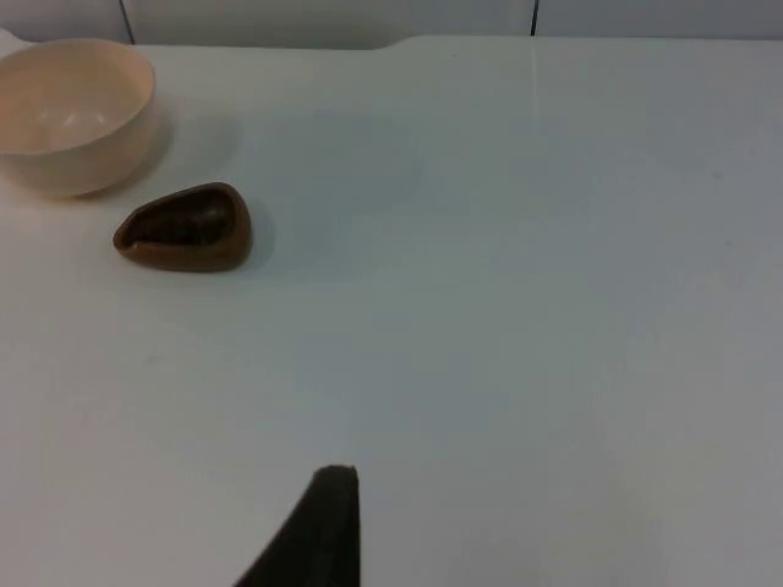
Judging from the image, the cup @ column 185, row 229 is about 92 mm long.
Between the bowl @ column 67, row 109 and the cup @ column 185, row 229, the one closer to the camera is the cup.
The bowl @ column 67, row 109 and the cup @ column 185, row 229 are 188 mm apart.
